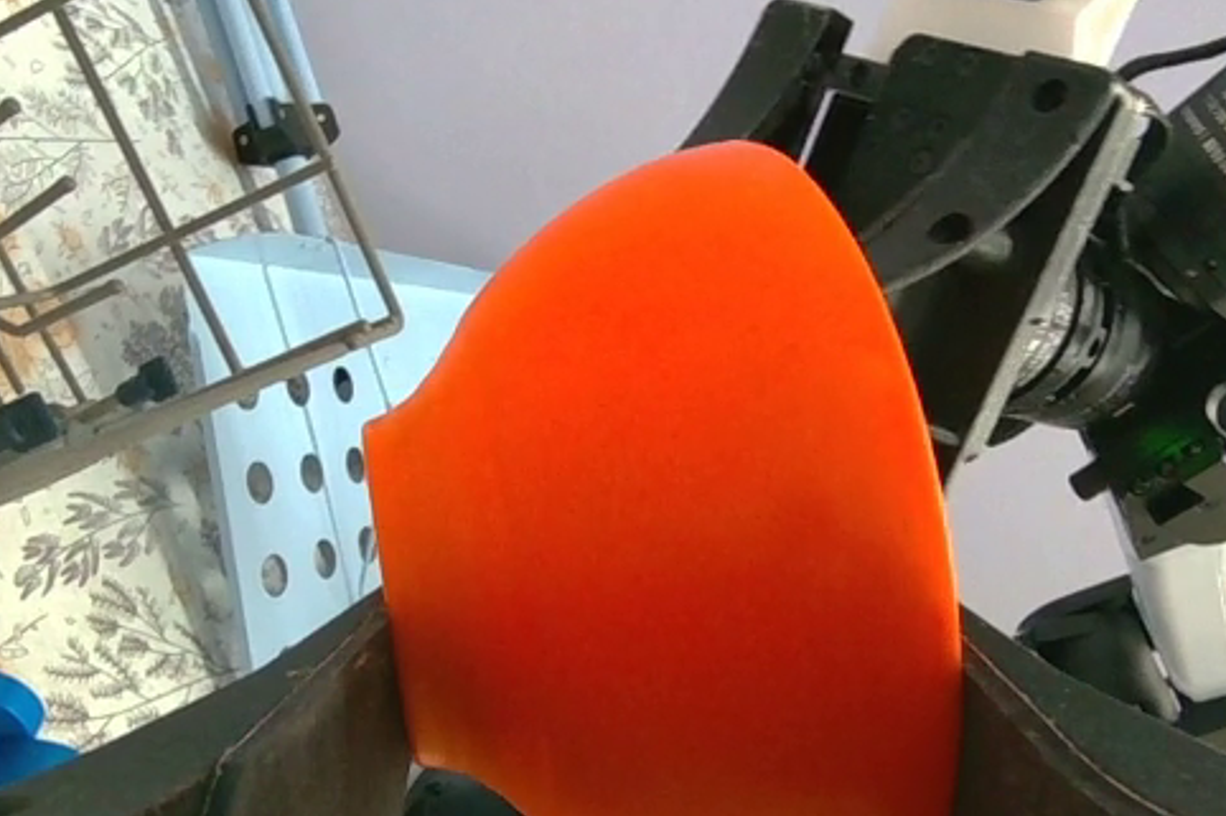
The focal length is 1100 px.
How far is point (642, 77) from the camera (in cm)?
80.6
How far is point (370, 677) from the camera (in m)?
0.118
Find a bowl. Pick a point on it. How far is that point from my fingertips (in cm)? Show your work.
Where the fingertips would meet: at (668, 594), depth ≈ 14.9 cm
Bowl: at (670, 522), depth ≈ 11.6 cm
Ahead = object depth - fingertip depth = 11.6 - 14.9 = -3.3 cm
Right of the fingertips ≈ 0.1 cm
Down from the fingertips ≈ -1.2 cm
Distance = sqrt(ahead^2 + right^2 + down^2) = sqrt((-3.3)^2 + 0.1^2 + (-1.2)^2) = 3.5 cm
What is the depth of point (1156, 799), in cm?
7.5
